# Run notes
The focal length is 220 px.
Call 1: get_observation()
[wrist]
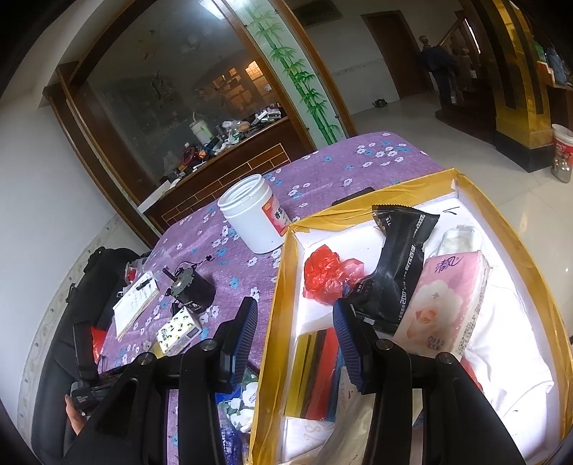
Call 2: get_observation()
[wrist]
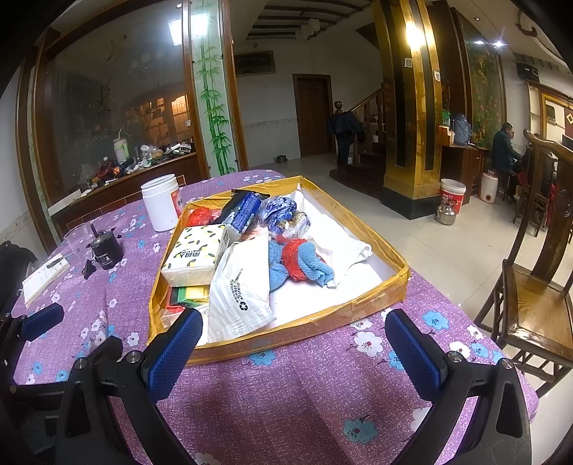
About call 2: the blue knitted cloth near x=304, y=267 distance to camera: 21 centimetres.
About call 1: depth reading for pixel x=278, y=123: 100 centimetres.
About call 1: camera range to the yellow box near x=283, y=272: 23 centimetres.
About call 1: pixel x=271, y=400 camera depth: 15 centimetres.
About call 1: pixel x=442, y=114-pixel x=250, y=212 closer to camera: Pixel x=250, y=212.
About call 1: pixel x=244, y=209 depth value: 30 centimetres.
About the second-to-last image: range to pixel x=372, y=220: 26 centimetres.
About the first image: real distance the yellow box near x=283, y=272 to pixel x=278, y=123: 100 centimetres.
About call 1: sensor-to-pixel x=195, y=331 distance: 28 centimetres.
